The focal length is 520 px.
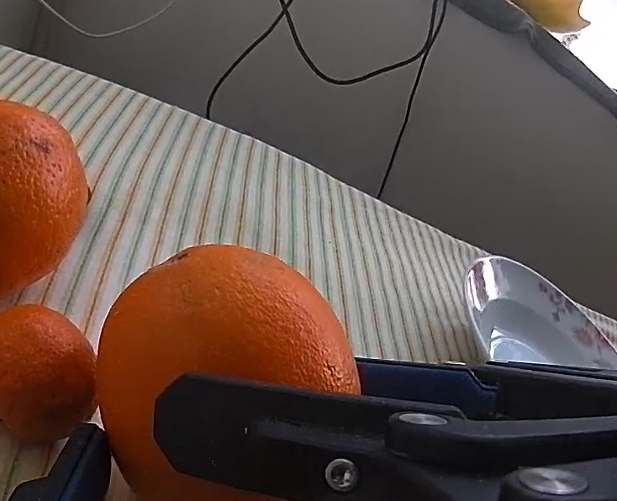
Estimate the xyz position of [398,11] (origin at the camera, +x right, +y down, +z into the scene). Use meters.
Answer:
(0.096, -0.240, 0.477)

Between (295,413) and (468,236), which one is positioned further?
(468,236)

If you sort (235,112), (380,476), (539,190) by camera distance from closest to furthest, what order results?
(380,476) → (235,112) → (539,190)

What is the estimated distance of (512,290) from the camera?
1.038 ft

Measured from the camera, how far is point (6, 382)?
0.355 ft

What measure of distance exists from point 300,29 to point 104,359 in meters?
0.45

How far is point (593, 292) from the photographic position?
70.8 centimetres

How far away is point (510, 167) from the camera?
589mm

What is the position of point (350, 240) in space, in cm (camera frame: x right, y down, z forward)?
(2.5, -0.6, 29.8)

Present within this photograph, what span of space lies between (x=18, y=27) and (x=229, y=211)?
0.34 metres

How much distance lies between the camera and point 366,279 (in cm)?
27.5

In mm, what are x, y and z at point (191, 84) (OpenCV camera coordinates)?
(-118, -175, 511)

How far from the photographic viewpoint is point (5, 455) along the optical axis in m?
0.12

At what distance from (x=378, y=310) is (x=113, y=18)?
406 mm

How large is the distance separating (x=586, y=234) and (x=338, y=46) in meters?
0.42

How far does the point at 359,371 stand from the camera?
0.12 metres

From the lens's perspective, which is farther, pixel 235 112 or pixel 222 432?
pixel 235 112

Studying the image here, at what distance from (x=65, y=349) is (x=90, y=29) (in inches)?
18.07

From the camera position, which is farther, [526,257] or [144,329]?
[526,257]

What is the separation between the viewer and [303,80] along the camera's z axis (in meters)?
0.52

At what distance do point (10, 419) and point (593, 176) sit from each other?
0.67 m

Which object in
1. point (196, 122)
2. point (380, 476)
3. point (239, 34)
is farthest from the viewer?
point (239, 34)

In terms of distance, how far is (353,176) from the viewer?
59.0 cm
